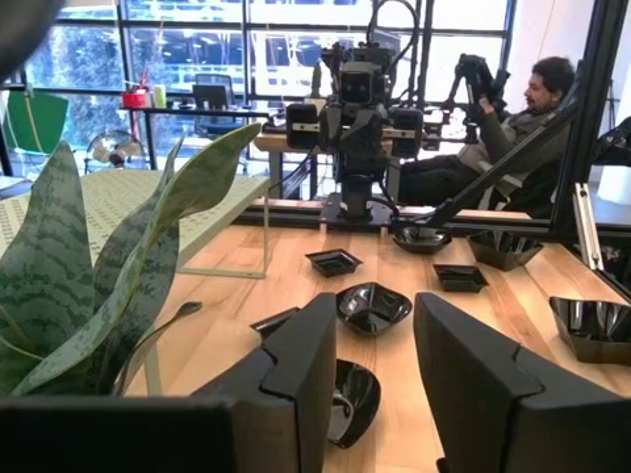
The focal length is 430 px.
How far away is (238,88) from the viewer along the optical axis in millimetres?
4458

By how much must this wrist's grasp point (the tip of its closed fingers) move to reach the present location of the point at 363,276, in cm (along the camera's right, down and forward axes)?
(5.0, 3.5, 47.1)

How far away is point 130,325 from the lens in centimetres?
16.9

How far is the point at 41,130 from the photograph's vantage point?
458.6 centimetres

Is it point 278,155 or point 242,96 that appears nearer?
point 278,155

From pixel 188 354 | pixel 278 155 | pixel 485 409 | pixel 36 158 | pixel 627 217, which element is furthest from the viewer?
pixel 36 158

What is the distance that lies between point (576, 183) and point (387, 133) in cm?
35.5

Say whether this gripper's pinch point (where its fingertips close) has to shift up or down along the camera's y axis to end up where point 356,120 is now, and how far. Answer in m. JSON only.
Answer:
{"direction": "up", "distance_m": 0.171}

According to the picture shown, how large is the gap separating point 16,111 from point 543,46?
16.907ft

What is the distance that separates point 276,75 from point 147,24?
4.457ft

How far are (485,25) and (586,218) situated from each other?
408.8 centimetres

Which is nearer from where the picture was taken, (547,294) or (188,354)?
(188,354)

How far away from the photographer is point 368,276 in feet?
1.903

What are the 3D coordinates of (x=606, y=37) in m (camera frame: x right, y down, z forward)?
(0.428, -0.293, 0.599)

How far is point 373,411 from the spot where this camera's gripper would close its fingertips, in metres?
0.229

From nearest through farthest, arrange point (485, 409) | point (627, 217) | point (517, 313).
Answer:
1. point (485, 409)
2. point (517, 313)
3. point (627, 217)

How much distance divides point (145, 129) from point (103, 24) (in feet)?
3.552

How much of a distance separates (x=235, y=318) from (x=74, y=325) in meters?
0.299

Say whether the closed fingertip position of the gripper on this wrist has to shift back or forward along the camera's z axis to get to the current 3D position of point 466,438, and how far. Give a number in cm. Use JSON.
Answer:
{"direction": "back", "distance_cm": 3.5}

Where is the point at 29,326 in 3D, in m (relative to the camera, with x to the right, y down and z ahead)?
(-0.117, 0.037, 0.179)

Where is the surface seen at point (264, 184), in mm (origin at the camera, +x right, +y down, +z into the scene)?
(-60, -63, 523)

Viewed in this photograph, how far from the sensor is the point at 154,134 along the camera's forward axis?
14.985ft

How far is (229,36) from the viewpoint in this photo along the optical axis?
4.326 meters

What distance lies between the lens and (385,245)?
696 millimetres

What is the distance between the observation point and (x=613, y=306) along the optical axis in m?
0.449

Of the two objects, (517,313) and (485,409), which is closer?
(485,409)

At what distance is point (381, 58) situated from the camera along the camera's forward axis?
59.0 cm
